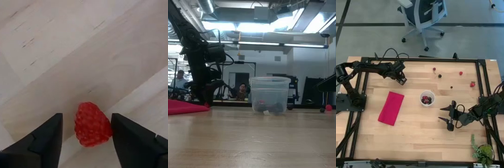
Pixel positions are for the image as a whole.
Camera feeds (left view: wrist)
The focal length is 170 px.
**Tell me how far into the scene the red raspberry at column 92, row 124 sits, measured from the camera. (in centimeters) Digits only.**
9.6

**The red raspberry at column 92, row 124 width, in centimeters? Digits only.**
2.0

